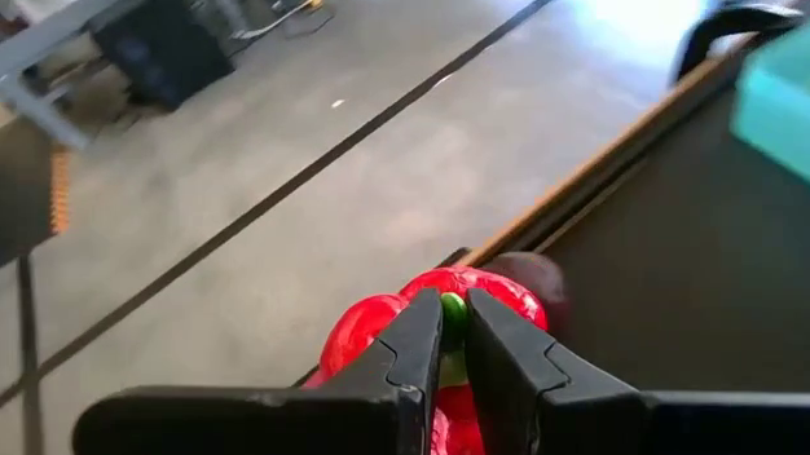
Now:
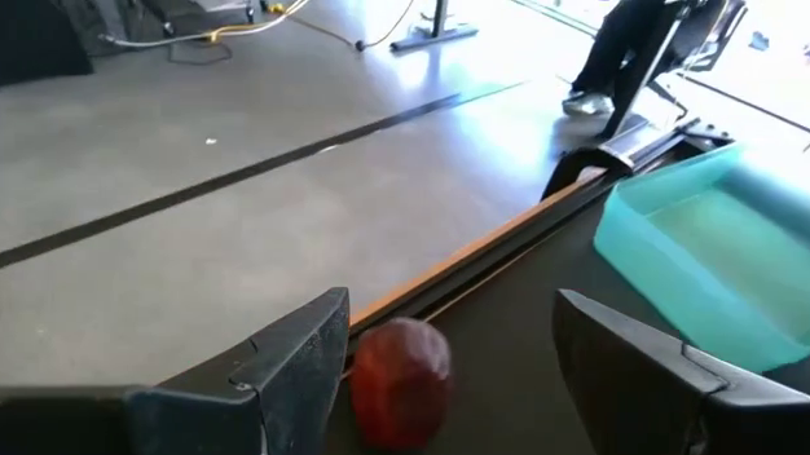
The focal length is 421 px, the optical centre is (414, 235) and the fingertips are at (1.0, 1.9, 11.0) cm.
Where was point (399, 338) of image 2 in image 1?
[508, 274]
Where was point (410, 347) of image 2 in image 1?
[520, 280]
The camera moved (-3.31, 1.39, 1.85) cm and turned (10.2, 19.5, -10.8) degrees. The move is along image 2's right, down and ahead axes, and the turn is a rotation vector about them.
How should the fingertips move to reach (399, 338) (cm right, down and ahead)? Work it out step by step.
In image 1: (508, 274)
Lens distortion: small
Corrected for the turn = (508, 274) rotated by (-10.2, -19.5, 10.8) degrees = (348, 355)
Shift in x = 348 − 399 = -51 px
Pixels from centre = 348 − 414 = -66 px
Depth = (focal length × move right − pixels from centre × move ahead) / shift = (421 × (-3.31) − (-66) × 1.85) / (-51) = (-1393.51 − (-122.1)) / (-51) = -1271.41 / (-51) = 24.9 cm
Right of the camera = (x − centre x) × depth / focal length = (399 − 414) × 24.9 / 421 = -0.9 cm
Down from the camera = (y − centre y) × depth / focal length = (338 − 235) × 24.9 / 421 = 6.1 cm
Offset = (right, down, depth) − fingertips = (-0.9, 6.1, 24.9) − (1.0, 1.9, 11.0) = (-1.9, 4.2, 13.9) cm
If I closed now, would that point be between the fingertips? no
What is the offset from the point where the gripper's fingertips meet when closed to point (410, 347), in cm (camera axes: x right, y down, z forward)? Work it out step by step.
In image 1: (520, 280)
Lens distortion: small
Corrected for the turn = (520, 280) rotated by (-10.2, -19.5, 10.8) degrees = (358, 362)
Shift in x = 358 − 410 = -52 px
Pixels from centre = 358 − 414 = -56 px
Depth = (focal length × move right − pixels from centre × move ahead) / shift = (421 × (-3.31) − (-56) × 1.85) / (-52) = (-1393.51 − (-103.6)) / (-52) = -1289.91 / (-52) = 24.8 cm
Right of the camera = (x − centre x) × depth / focal length = (410 − 414) × 24.8 / 421 = -0.2 cm
Down from the camera = (y − centre y) × depth / focal length = (347 − 235) × 24.8 / 421 = 6.6 cm
Offset = (right, down, depth) − fingertips = (-0.2, 6.6, 24.8) − (1.0, 1.9, 11.0) = (-1.2, 4.7, 13.8) cm
If I closed now, would that point be between the fingertips? no
